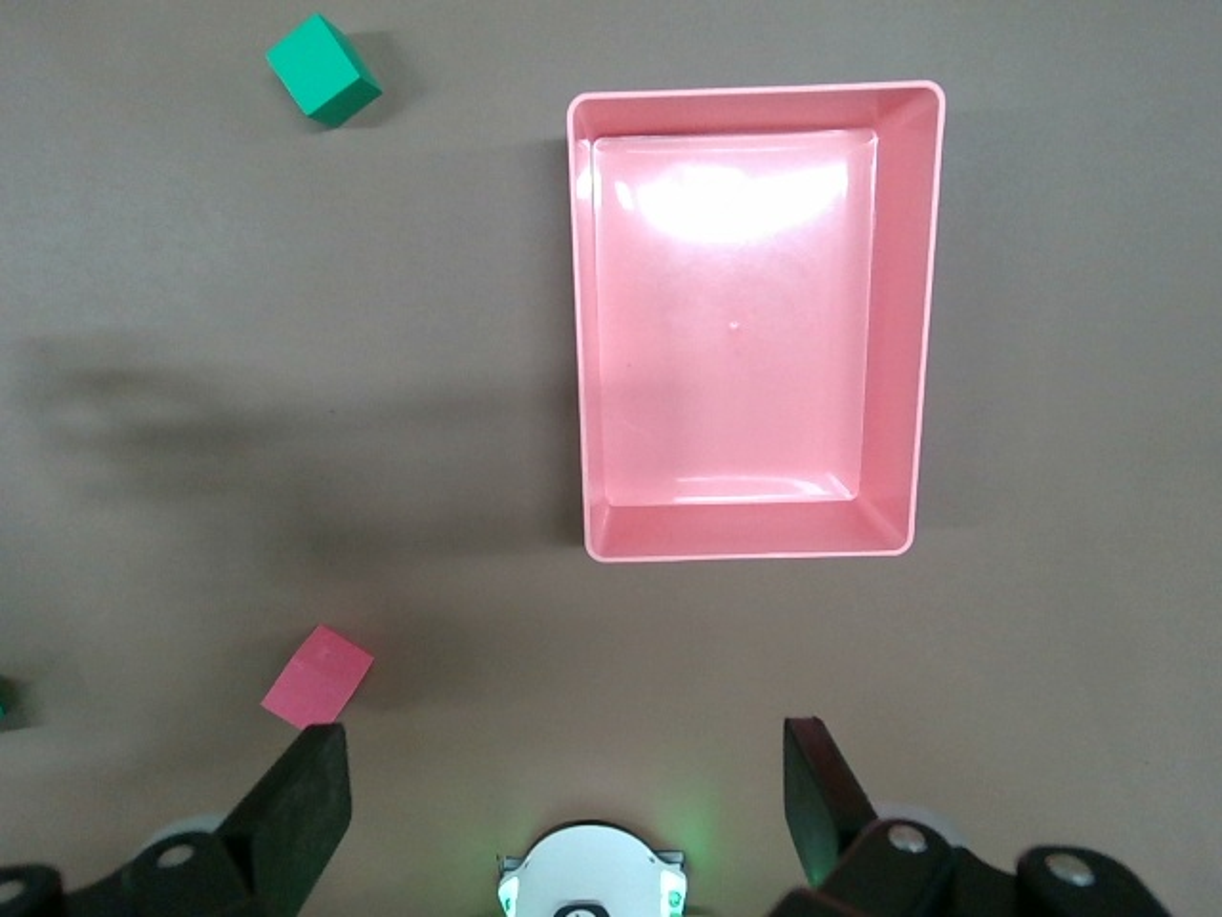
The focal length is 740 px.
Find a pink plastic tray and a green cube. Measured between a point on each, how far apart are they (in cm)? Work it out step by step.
Pink plastic tray: pixel (753, 224), depth ≈ 57.9 cm
Green cube: pixel (316, 62), depth ≈ 51.1 cm
Gap across the image ≈ 33.1 cm
Depth gap = 57.9 − 51.1 = 6.8 cm
Straight-line distance = √(gap across the image² + depth gap²) = √(33.1² + 6.8²) = 33.8 cm
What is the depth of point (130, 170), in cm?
57.8
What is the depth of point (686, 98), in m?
0.48
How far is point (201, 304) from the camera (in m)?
0.60
